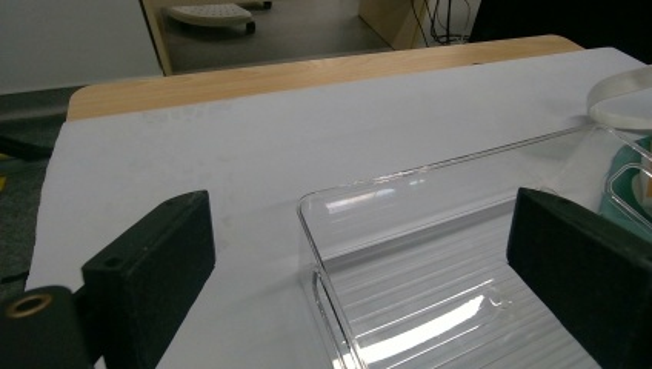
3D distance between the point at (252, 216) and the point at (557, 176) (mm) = 279
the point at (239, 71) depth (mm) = 439
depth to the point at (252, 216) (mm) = 266
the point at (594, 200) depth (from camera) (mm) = 300
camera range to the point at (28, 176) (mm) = 1042
